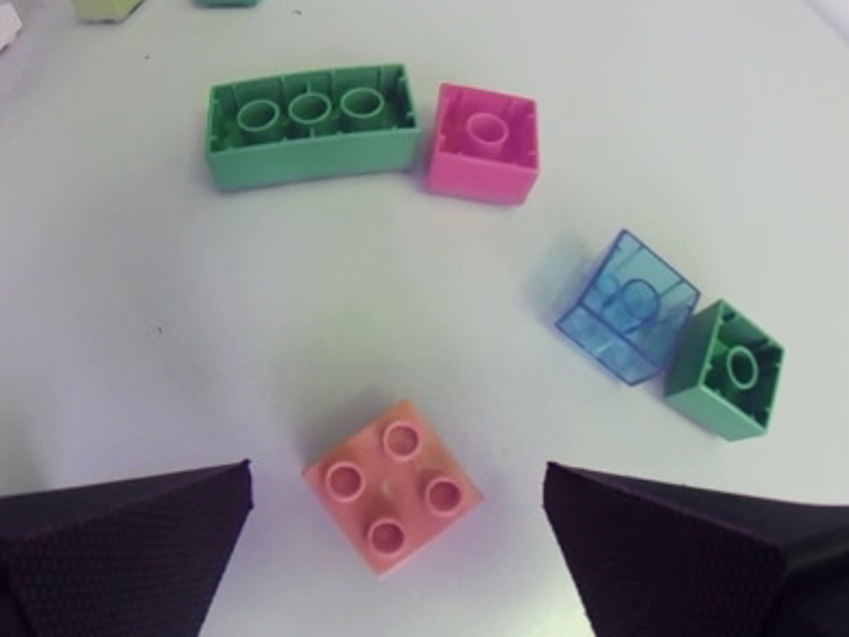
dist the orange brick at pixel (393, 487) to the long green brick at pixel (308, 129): 10.4 centimetres
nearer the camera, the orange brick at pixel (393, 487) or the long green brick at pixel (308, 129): the orange brick
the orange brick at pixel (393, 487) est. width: 3.0 centimetres
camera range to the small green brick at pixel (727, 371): 12.4 centimetres
